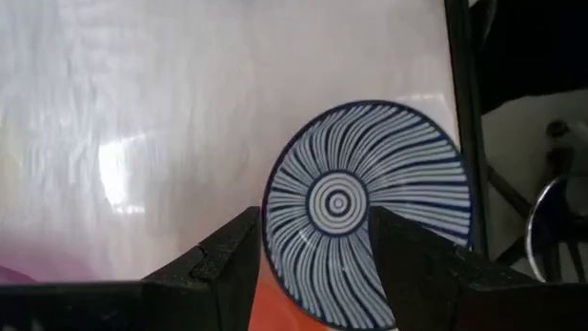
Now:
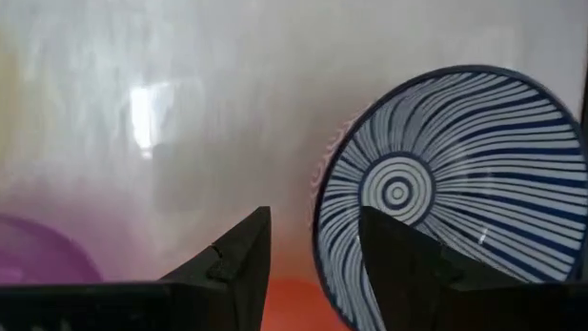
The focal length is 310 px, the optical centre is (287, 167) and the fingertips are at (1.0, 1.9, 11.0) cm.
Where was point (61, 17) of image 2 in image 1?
[22, 88]
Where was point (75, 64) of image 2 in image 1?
[34, 127]
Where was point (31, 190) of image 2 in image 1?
out of view
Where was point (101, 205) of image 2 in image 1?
[63, 248]
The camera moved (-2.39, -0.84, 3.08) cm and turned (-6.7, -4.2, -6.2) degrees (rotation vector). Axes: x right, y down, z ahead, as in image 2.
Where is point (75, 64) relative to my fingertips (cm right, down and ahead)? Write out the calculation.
Match in image 1: (34, 127)
Lens distortion: small
Corrected for the turn = (34, 127) rotated by (6.7, 4.2, 6.2) degrees = (71, 67)
Shift in x = 71 - 75 = -4 px, too small to triangulate
Estimated depth ~ 14.8 cm
Right of the camera ~ -10.3 cm
Down from the camera ~ -5.0 cm
Offset = (right, down, depth) - fingertips = (-10.3, -5.0, 14.8) - (1.0, 1.9, 11.0) = (-11.3, -6.9, 3.8) cm
Between the fingers? no
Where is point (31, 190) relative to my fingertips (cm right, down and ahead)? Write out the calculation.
Match in image 1: out of view, so can't triangulate
Estimated depth ~ 15.3 cm
Right of the camera ~ -12.8 cm
Down from the camera ~ 1.1 cm
Offset = (right, down, depth) - fingertips = (-12.8, 1.1, 15.3) - (1.0, 1.9, 11.0) = (-13.8, -0.8, 4.3) cm
Between the fingers? no
